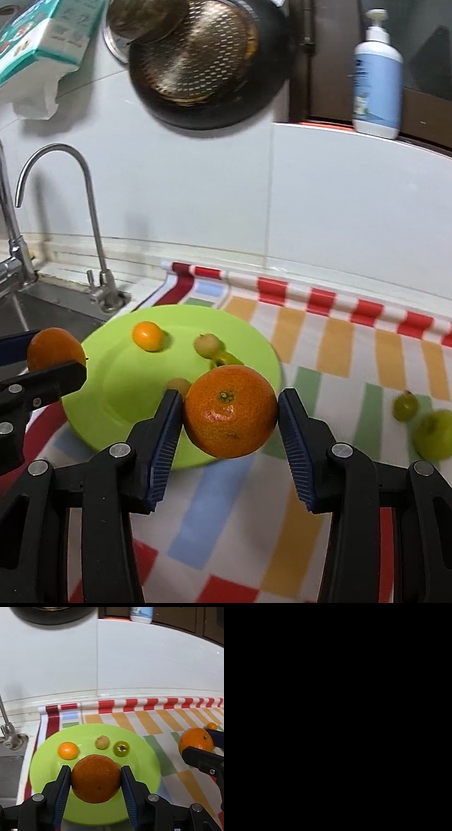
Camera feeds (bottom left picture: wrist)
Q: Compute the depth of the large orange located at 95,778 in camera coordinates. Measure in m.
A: 0.104
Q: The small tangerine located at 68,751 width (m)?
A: 0.038
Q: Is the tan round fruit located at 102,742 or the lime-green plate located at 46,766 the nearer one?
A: lime-green plate
